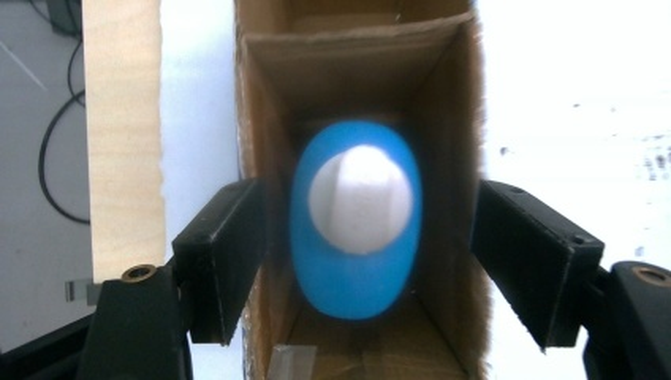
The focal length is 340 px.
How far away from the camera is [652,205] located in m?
0.294

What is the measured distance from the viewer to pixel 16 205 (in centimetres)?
100.7

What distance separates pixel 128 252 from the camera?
327 mm

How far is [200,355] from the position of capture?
30.9 cm

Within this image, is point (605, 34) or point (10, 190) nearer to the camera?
point (605, 34)

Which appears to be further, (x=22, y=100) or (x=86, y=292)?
(x=22, y=100)

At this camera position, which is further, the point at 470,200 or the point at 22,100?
the point at 22,100

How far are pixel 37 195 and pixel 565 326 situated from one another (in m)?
1.318

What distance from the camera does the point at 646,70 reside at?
0.298 m

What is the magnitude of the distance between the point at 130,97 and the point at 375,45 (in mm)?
284

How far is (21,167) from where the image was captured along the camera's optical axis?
1009 mm

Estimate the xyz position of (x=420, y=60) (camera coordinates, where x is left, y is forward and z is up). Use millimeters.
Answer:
(-42, 171, 64)

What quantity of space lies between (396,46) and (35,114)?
1269 millimetres

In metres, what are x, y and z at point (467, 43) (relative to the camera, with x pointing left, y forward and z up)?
(-0.055, 0.141, 0.061)

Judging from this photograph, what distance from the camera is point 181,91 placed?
1.045 feet

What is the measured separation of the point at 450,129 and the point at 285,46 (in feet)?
0.276

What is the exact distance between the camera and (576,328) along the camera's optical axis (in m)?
0.072
